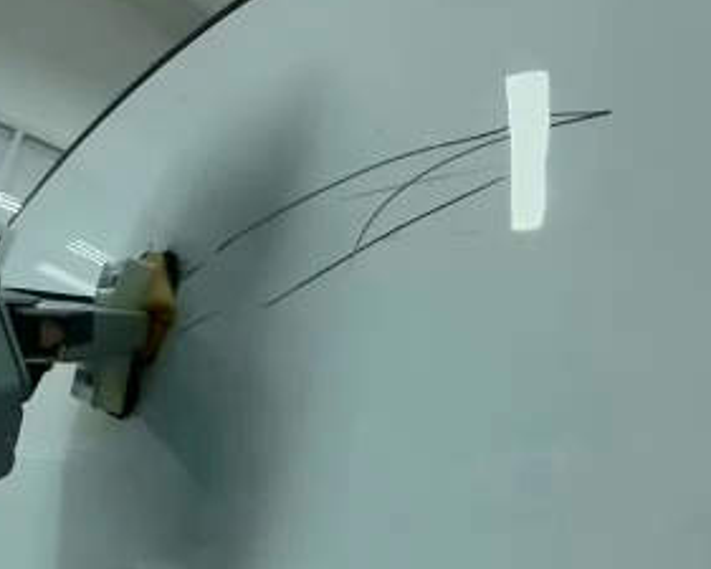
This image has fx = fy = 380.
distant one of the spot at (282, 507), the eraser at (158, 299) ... The eraser at (158, 299).
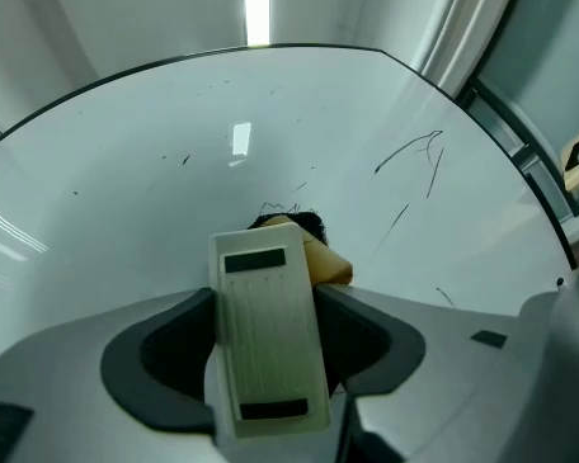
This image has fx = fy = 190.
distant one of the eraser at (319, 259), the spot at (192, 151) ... The spot at (192, 151).
